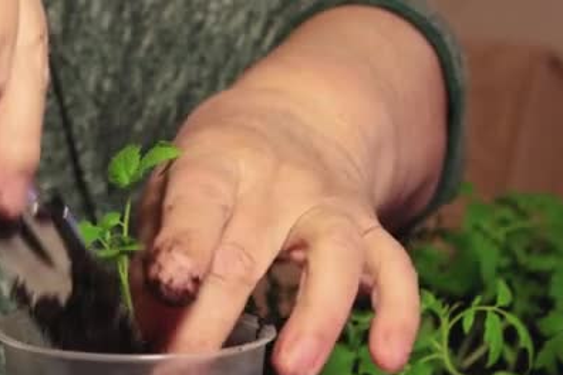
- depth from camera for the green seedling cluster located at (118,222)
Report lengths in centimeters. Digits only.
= 67.2
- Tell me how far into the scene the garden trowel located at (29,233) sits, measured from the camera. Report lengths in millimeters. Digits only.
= 688
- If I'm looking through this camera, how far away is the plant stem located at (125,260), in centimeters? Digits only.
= 67.2
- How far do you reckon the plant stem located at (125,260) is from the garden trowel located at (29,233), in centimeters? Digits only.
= 4.3
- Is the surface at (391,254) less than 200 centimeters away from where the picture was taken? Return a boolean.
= true
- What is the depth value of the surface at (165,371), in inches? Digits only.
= 24.6
